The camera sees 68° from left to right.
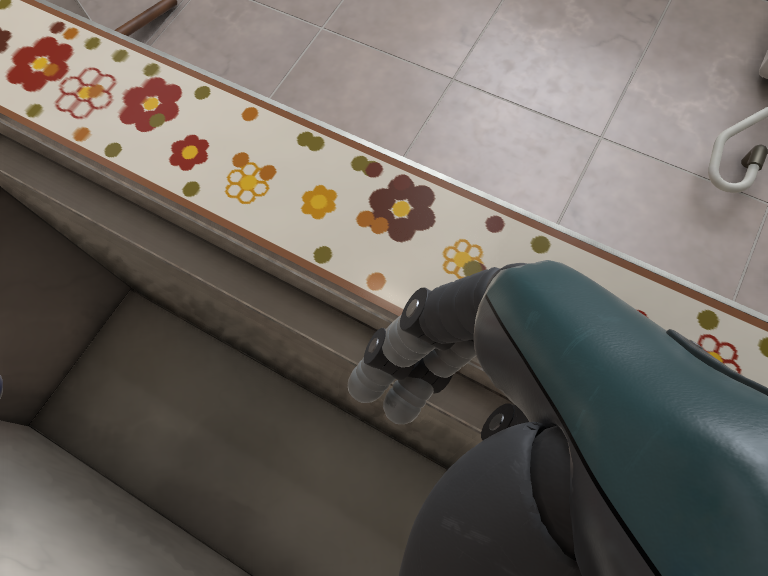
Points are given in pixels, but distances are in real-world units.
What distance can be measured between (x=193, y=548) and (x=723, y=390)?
18.92 inches

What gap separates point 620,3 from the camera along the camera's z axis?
1157mm

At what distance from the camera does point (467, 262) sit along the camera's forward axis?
0.26 metres

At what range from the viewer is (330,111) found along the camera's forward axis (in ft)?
3.62

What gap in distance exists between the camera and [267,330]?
13.52 inches

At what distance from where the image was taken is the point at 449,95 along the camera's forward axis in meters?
1.10

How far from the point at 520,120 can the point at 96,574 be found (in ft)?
3.22

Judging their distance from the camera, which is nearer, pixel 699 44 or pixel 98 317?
pixel 98 317

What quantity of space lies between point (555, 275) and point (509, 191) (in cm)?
92.2

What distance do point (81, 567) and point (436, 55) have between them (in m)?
1.06

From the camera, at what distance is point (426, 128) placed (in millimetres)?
1075

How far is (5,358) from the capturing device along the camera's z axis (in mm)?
484

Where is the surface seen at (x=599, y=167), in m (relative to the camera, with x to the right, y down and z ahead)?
(0.386, -0.216, 1.022)

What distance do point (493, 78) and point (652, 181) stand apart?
356 mm

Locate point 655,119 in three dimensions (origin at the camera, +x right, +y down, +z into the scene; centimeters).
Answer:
(50.1, -31.1, 105.2)

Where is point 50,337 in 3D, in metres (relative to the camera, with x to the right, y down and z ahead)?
(-0.305, 0.045, 0.521)

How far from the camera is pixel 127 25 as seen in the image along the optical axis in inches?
45.23

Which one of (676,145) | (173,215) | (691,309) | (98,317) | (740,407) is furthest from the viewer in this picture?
(676,145)

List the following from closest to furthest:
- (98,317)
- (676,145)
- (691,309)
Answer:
1. (691,309)
2. (98,317)
3. (676,145)

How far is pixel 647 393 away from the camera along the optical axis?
0.09 meters

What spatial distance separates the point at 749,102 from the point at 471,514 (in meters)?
1.22

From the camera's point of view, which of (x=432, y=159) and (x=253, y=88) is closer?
(x=432, y=159)

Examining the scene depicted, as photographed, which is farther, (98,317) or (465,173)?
(465,173)
